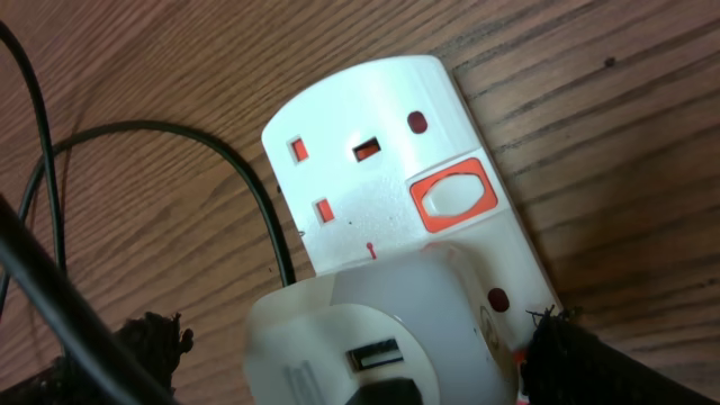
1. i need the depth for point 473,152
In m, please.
0.104 m
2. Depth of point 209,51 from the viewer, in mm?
168 mm
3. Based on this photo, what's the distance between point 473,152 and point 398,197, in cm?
2.5 cm
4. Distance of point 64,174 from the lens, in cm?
22.6 cm
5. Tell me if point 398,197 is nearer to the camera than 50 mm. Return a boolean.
False
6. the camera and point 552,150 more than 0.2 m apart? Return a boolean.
False
